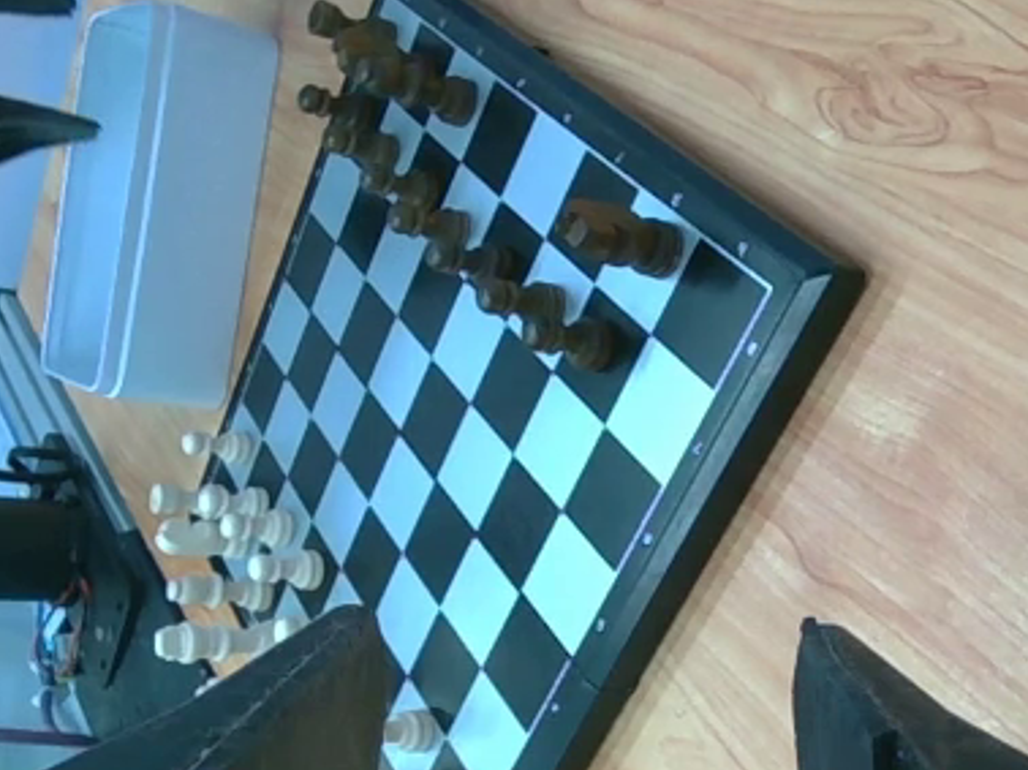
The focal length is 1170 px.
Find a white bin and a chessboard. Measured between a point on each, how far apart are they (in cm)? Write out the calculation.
White bin: pixel (156, 205), depth ≈ 56.1 cm
Chessboard: pixel (509, 485), depth ≈ 38.5 cm
Difference across the image ≈ 23.4 cm
Depth difference = 56.1 - 38.5 = 17.6 cm
Distance = sqrt(difference across the image^2 + depth difference^2) = sqrt(23.4^2 + 17.6^2) = 29.3 cm
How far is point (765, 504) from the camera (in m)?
0.325
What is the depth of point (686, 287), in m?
0.331
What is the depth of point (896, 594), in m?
0.293
